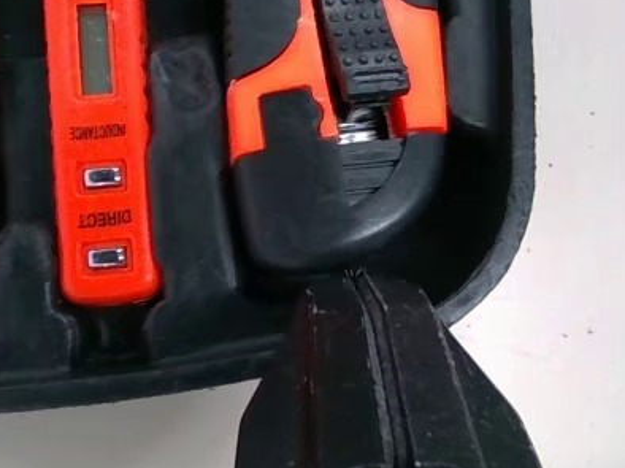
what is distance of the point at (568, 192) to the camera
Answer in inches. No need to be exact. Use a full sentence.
The point at (568, 192) sits 5 inches from the camera.

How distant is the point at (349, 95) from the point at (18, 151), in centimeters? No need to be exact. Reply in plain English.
Straight-line distance, the point at (18, 151) to the point at (349, 95): 6 centimeters.

